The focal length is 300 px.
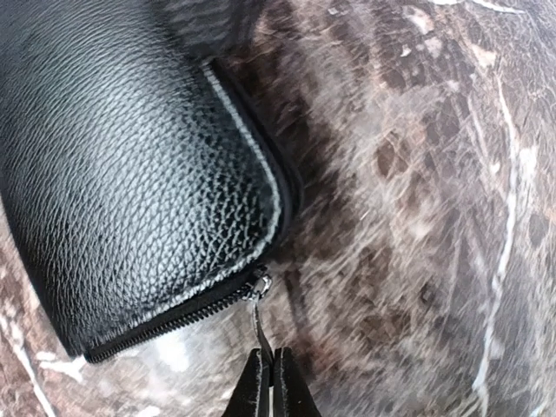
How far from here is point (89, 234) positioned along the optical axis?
86 millimetres

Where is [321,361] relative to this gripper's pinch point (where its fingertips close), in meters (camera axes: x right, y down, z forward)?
(0.020, 0.007, 0.011)

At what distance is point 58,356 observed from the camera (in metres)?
0.110

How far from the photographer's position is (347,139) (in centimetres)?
10.5

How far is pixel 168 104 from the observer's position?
8.0 cm

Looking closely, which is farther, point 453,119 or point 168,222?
point 453,119

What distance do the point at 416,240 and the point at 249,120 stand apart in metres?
0.075

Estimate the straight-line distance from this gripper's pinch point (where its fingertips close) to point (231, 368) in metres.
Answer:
0.023

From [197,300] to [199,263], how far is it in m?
0.012

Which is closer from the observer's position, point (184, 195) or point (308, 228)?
point (184, 195)

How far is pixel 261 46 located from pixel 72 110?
0.251ft

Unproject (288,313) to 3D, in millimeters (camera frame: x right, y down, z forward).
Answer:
(7, 38, 105)

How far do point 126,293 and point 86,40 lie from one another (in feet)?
0.307

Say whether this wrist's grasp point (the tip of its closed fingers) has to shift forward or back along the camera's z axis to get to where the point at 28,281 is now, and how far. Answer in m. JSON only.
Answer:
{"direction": "forward", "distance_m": 0.018}

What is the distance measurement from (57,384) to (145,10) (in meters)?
0.177

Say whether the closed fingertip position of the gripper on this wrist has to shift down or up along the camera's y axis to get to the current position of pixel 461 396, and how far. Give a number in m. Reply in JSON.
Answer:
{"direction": "down", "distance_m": 0.036}

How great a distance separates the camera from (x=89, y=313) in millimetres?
89

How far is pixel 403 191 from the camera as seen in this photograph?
0.341 ft

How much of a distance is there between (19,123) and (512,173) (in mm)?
213

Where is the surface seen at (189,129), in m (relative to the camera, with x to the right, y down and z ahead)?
(-0.023, -0.022, 0.080)

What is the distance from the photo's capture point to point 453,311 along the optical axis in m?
0.102

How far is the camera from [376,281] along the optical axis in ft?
0.341

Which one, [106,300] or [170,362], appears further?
[170,362]

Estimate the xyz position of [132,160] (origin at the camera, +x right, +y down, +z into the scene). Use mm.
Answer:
(-41, -15, 82)

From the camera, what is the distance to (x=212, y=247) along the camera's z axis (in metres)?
0.079
